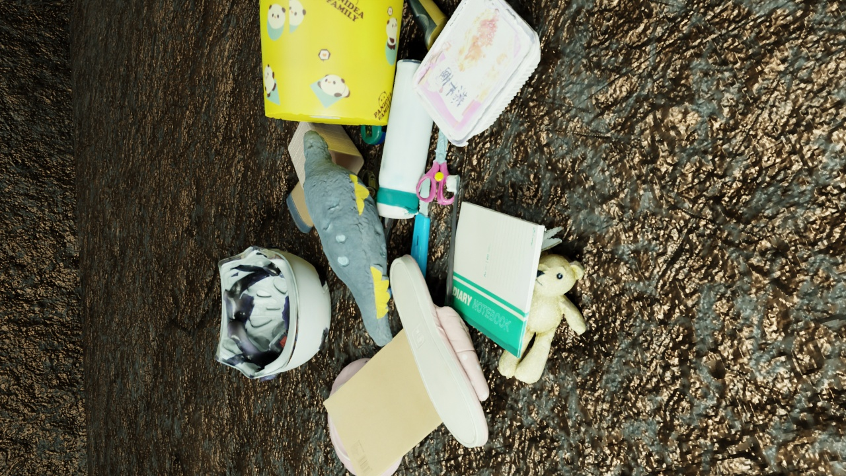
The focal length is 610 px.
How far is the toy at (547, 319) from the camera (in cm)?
69.6
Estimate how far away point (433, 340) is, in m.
0.777
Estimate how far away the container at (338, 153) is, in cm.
104.5
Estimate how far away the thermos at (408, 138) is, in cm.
88.3
